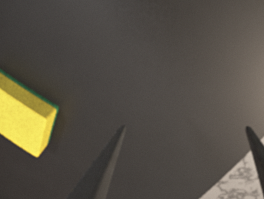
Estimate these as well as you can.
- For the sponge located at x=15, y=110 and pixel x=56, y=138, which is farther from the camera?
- Pixel x=56, y=138.
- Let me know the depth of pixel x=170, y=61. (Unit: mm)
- 259 millimetres.
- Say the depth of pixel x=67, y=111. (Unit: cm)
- 32.3 centimetres.
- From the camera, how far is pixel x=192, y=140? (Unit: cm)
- 29.9 centimetres.
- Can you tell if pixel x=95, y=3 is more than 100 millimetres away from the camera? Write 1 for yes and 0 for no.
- 1
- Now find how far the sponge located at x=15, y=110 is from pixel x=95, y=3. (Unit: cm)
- 16.4 centimetres.
